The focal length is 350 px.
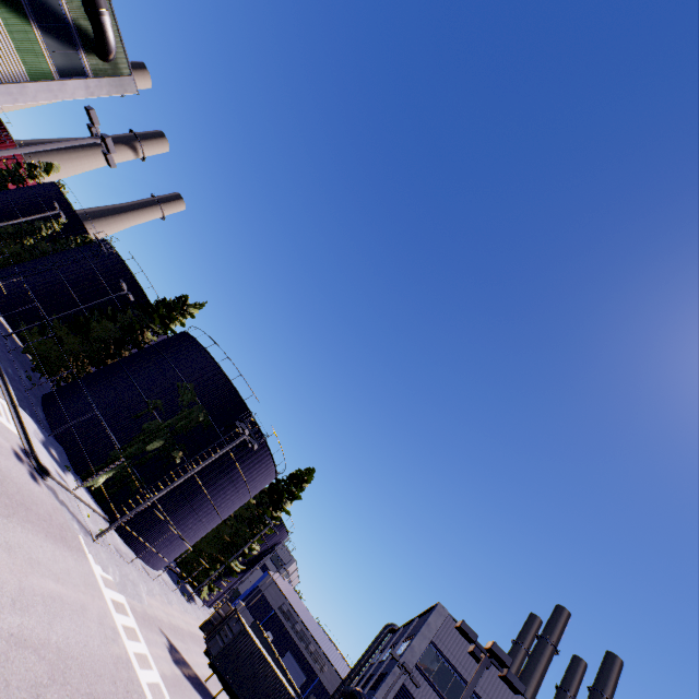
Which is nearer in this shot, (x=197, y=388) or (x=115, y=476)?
(x=115, y=476)

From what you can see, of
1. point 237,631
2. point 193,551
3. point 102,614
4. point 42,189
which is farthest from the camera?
point 42,189

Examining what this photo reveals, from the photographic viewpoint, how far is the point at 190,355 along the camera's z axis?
3109cm

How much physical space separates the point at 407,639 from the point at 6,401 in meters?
34.5

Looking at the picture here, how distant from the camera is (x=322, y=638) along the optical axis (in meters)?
66.7

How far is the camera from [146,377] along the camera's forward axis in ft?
95.6

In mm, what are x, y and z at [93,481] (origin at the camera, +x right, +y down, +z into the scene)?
(-16958, 8714, 23141)

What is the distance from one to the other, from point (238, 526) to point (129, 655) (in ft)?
83.0

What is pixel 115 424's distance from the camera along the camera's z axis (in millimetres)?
26328

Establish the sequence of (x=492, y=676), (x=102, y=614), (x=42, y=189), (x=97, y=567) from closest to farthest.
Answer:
(x=102, y=614)
(x=97, y=567)
(x=492, y=676)
(x=42, y=189)

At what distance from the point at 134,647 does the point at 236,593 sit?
65.5 m

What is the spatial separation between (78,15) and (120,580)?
105 ft

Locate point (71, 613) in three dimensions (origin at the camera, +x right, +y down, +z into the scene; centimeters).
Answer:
(-1041, 988, 1309)

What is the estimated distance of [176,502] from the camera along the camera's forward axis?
27.3 m

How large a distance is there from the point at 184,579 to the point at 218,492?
17478mm

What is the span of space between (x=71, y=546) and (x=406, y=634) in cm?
2938

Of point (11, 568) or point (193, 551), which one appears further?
point (193, 551)

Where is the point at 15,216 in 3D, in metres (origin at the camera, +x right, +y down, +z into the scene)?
(-45.14, -17.95, 47.28)

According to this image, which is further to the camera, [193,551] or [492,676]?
[193,551]

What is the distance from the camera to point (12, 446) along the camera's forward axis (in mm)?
17484

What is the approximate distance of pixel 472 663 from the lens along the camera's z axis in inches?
990

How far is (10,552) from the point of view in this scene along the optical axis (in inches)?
466

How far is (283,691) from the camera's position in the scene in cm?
2412
